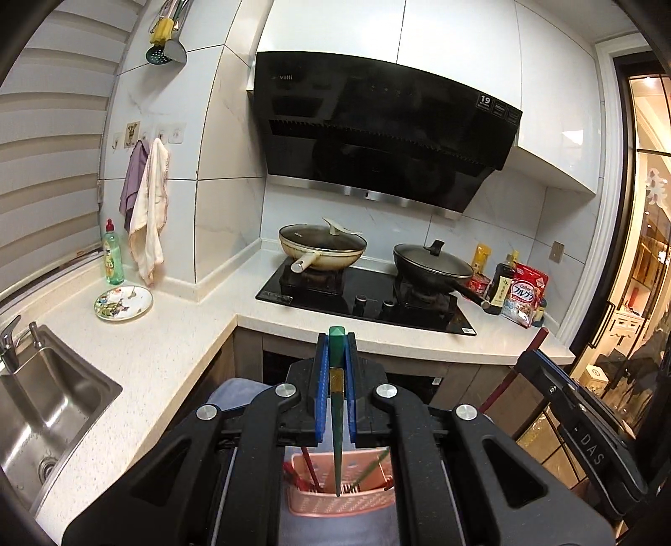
Question: Could you check which is nearer to the camera, the spot at (164, 105) or the spot at (503, 279)? Tell me briefly.
Answer: It looks like the spot at (164, 105) is nearer.

Question: The spot at (347, 155): more than 2000 mm from the lens or not? Reply YES or NO.
Answer: NO

Question: Estimate depth: the spot at (421, 115). Tell me briefly.
Answer: Its depth is about 677 mm.

Question: How far would I have to move to get from the spot at (503, 279) to the spot at (410, 129) in a straight line? Tell me briefly.
Answer: Looks like 706 mm.

Question: Farther one, the spot at (286, 403) or the spot at (191, 384)? Tell me briefly.
Answer: the spot at (191, 384)

